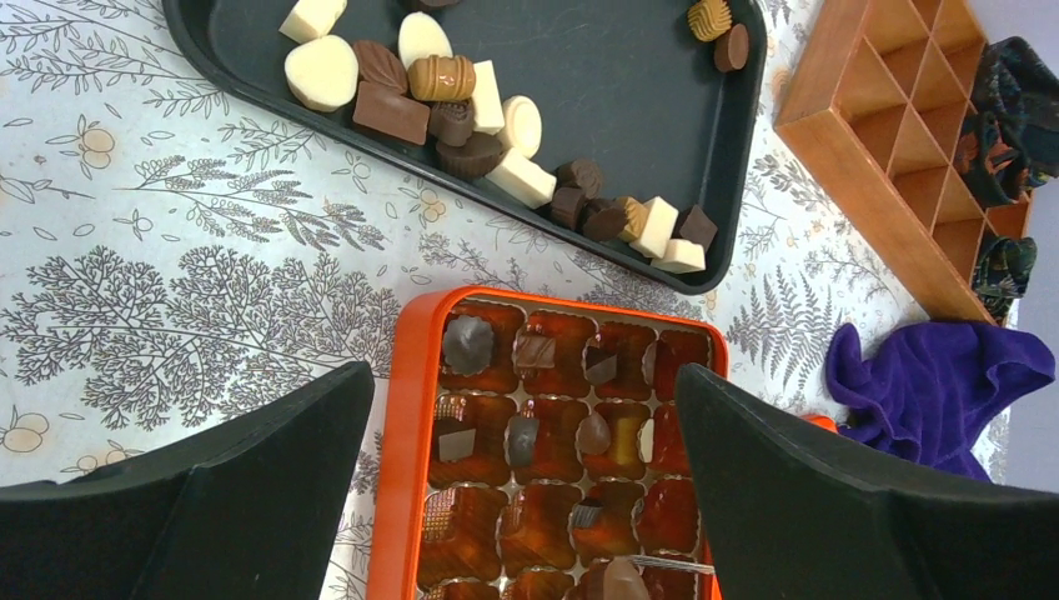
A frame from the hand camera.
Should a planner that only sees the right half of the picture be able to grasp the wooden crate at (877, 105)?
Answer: yes
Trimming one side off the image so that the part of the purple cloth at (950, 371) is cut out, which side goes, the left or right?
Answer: right
